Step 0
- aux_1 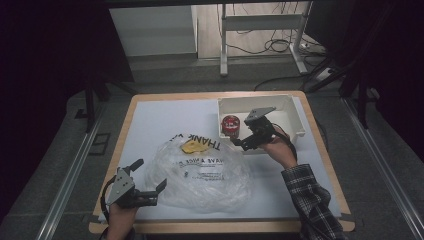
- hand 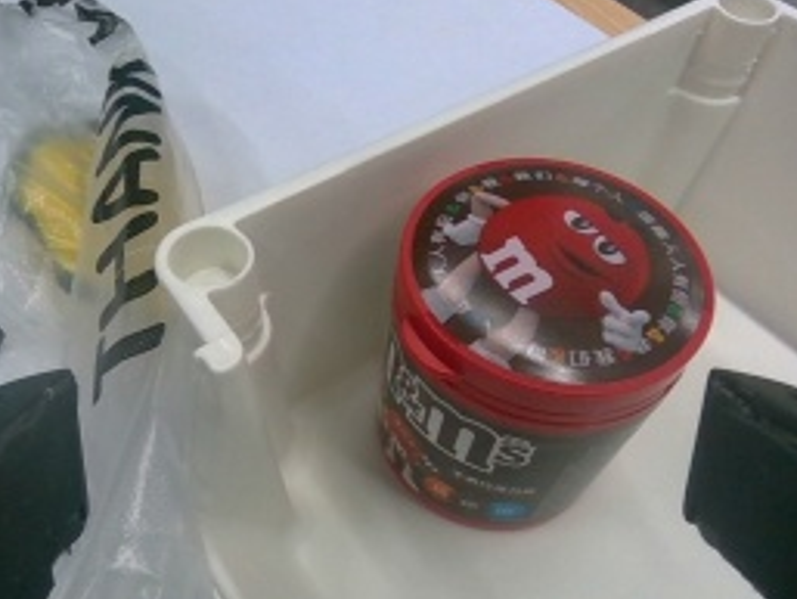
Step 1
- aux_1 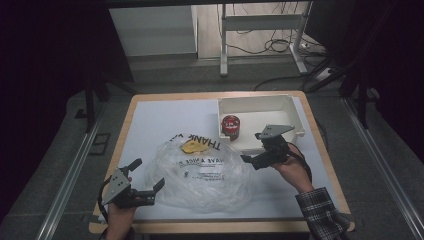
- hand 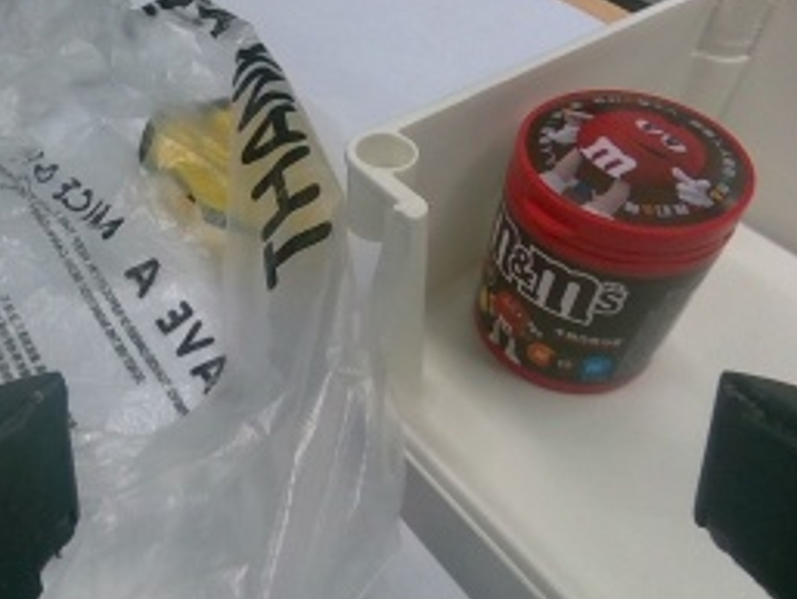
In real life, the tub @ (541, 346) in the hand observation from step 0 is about 0.090 m long.
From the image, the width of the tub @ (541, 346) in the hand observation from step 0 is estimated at 0.055 m.
